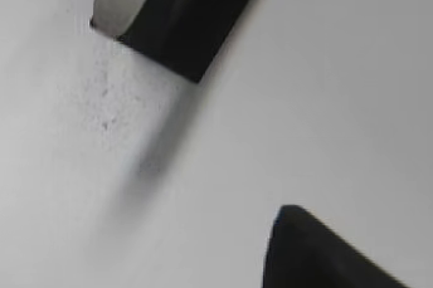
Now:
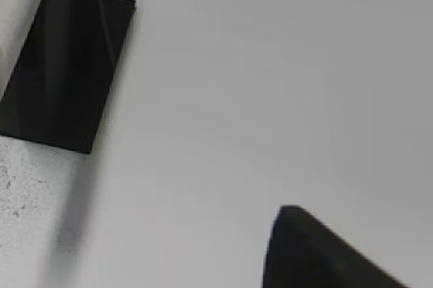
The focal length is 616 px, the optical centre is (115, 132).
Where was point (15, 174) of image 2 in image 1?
[114, 83]
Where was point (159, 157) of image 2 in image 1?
[269, 107]
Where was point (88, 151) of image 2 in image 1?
[197, 80]
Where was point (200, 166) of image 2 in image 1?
[311, 129]
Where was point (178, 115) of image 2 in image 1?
[304, 64]
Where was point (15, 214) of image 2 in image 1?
[104, 126]
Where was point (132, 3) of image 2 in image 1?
out of view
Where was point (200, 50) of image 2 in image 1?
out of view
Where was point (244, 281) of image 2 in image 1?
hidden
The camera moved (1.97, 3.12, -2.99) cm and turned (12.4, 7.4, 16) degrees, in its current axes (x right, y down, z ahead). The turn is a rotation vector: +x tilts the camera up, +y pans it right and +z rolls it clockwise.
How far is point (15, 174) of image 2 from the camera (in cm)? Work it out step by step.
Same point in image 1: (114, 83)
Lens distortion: small
Corrected for the turn = (114, 83) rotated by (-12.4, -7.4, -16) degrees = (39, 229)
Shift in y = 229 - 174 = 55 px
Pixels from centre = 229 - 132 = 97 px
Depth = (focal length * move down - pixels from centre * move ahead) / shift = (616 * 3.12 - 97 * (-2.99)) / 55 = (1921.92 - (-290.03)) / 55 = 2211.95 / 55 = 40.2 cm
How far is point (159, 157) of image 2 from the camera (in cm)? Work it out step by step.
Same point in image 1: (269, 107)
Lens distortion: small
Corrected for the turn = (269, 107) rotated by (-12.4, -7.4, -16) degrees = (194, 209)
Shift in y = 209 - 157 = 52 px
Pixels from centre = 209 - 132 = 77 px
Depth = (focal length * move down - pixels from centre * move ahead) / shift = (616 * 3.12 - 77 * (-2.99)) / 52 = (1921.92 - (-230.23)) / 52 = 2152.15 / 52 = 41.4 cm
